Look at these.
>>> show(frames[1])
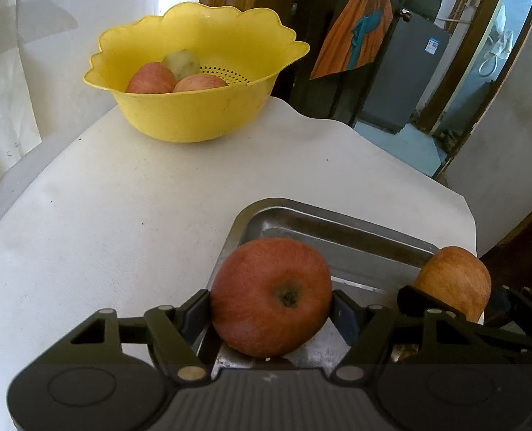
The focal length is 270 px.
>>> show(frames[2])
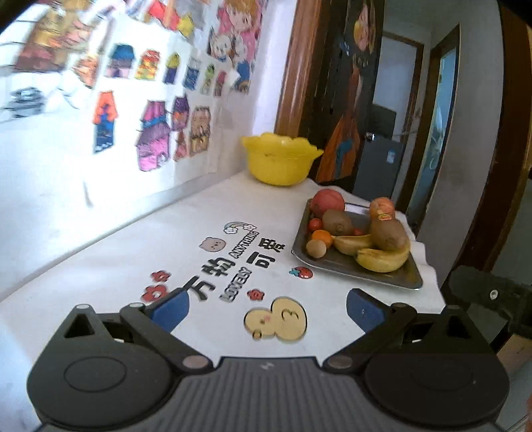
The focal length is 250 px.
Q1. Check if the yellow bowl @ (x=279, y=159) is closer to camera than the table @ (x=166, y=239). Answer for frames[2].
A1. nope

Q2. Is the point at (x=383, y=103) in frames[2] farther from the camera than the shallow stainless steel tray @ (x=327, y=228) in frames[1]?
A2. yep

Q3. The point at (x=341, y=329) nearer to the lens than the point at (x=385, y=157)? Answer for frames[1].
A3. yep

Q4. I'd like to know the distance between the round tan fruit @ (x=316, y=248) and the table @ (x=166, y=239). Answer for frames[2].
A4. 21cm

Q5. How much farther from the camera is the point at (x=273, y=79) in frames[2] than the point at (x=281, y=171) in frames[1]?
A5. 42cm

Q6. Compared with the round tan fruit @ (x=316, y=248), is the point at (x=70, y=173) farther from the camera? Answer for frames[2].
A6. nope

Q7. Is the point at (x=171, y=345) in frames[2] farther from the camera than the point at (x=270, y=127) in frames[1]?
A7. nope

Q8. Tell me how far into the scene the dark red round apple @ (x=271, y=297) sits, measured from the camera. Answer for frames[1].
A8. 11cm

